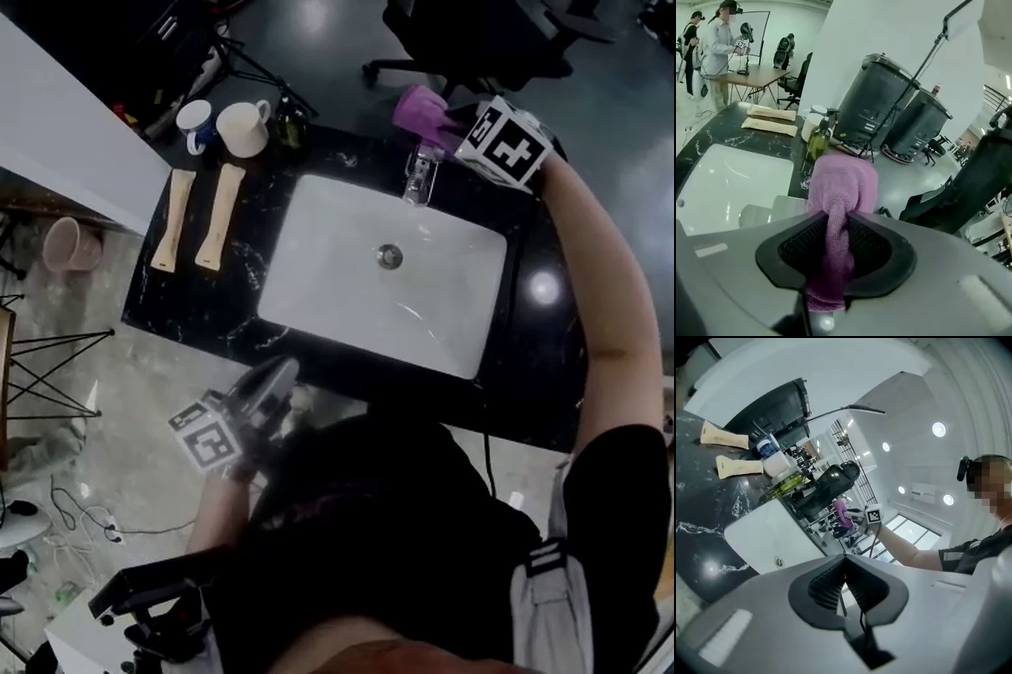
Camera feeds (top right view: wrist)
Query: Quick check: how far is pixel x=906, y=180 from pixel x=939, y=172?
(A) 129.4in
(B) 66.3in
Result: B
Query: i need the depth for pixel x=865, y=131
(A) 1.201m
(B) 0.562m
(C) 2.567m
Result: A
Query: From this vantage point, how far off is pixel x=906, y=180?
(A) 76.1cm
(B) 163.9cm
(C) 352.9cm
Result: B
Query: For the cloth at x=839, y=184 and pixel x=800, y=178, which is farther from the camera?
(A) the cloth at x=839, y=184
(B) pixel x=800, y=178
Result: B
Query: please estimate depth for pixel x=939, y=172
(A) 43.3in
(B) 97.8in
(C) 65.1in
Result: B
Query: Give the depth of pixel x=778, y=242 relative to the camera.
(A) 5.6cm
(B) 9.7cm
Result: A
